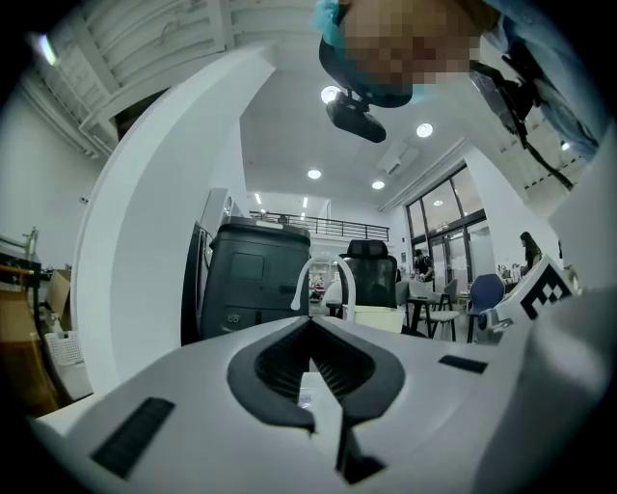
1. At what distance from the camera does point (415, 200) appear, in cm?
510.0 centimeters
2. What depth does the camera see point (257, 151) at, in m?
4.466 meters
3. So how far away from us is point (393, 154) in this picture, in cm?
379.7 centimeters
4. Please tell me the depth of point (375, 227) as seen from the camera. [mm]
6072 millimeters
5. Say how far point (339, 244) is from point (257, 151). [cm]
457.2 centimeters
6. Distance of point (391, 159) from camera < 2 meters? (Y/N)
N
